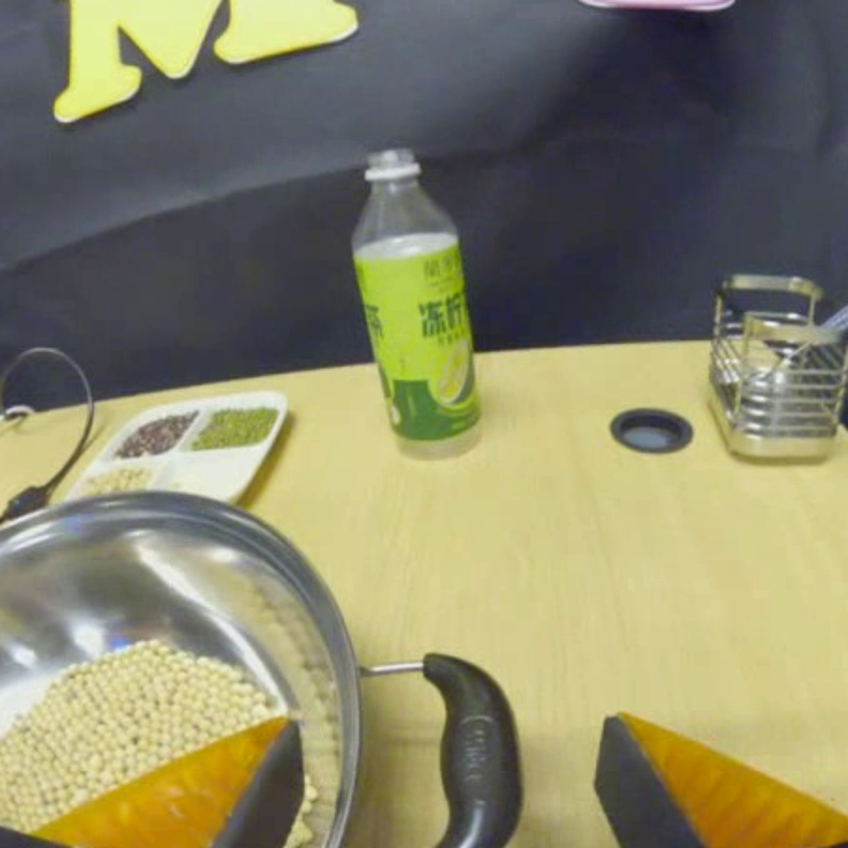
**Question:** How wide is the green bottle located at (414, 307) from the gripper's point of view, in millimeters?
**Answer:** About 61mm

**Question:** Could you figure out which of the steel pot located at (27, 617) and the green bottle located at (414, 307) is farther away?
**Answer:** The green bottle

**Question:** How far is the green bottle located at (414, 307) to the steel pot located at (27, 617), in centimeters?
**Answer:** About 28.8cm

